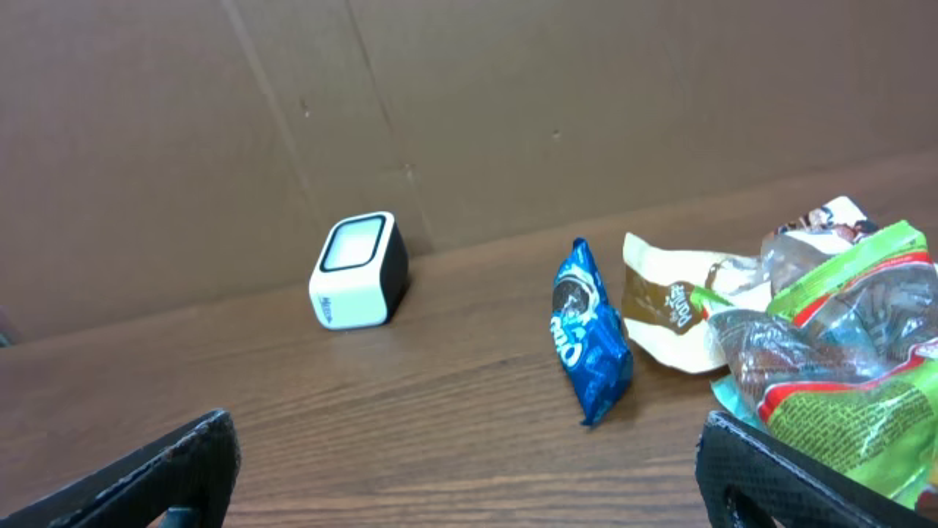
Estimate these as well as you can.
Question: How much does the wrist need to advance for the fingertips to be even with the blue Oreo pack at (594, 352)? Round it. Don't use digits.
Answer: Twenty centimetres.

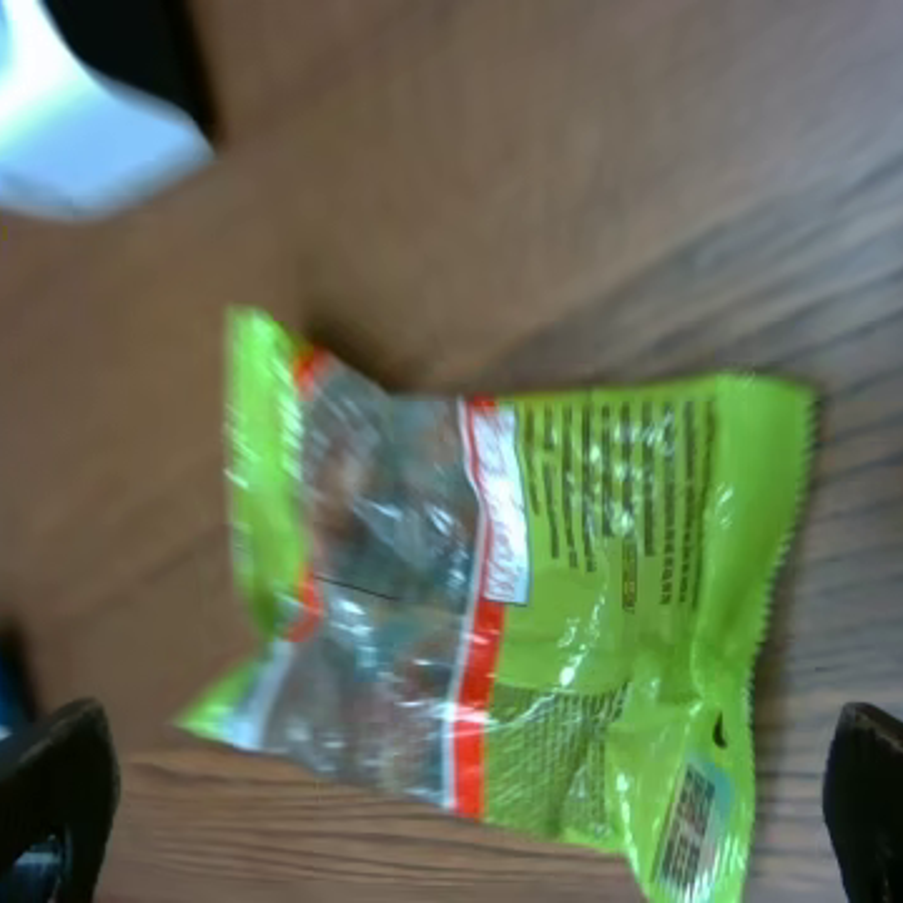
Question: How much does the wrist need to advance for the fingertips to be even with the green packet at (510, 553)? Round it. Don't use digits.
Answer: Eleven centimetres.

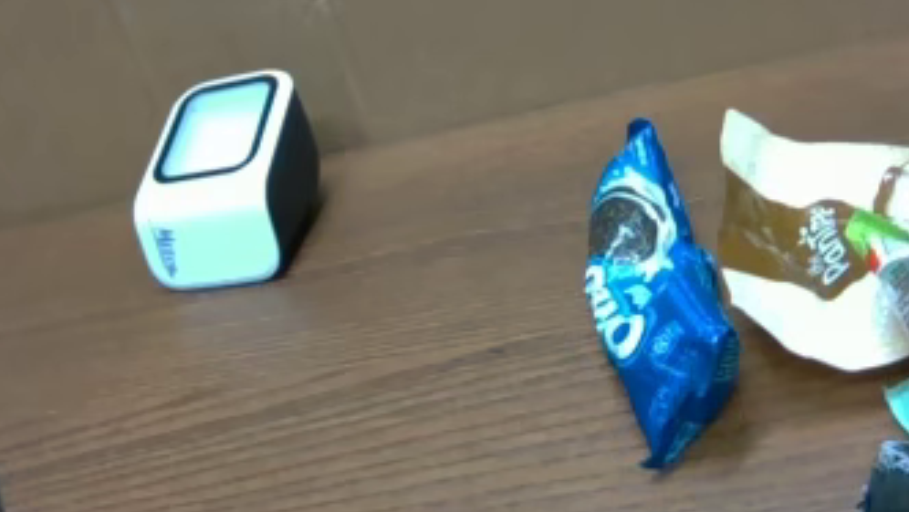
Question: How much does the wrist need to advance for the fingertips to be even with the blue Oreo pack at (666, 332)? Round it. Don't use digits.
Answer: Twenty centimetres.

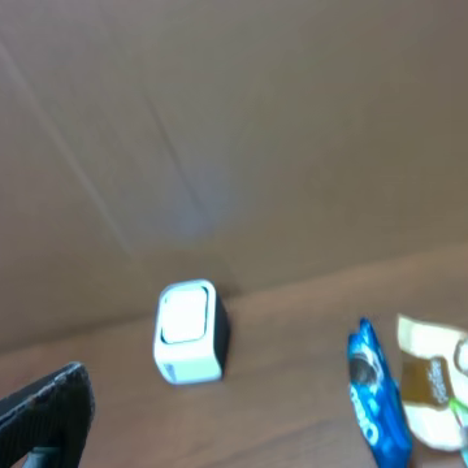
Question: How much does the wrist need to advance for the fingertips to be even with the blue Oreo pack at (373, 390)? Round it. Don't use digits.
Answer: Thirty centimetres.

